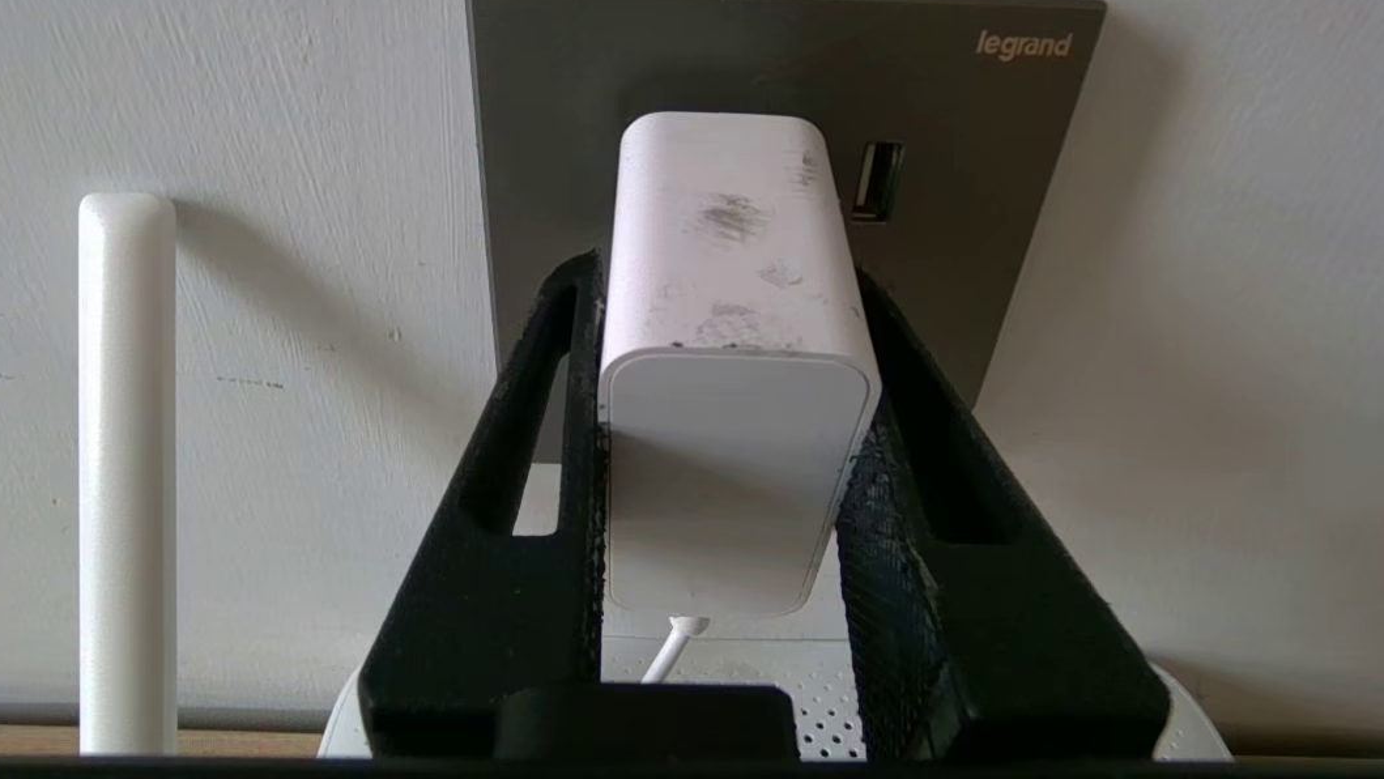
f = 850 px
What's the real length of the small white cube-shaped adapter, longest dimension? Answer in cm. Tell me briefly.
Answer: Somewhere around 7.2 centimeters.
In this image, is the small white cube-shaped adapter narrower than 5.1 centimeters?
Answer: yes
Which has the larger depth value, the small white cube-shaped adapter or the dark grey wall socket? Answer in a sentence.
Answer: The dark grey wall socket is deeper.
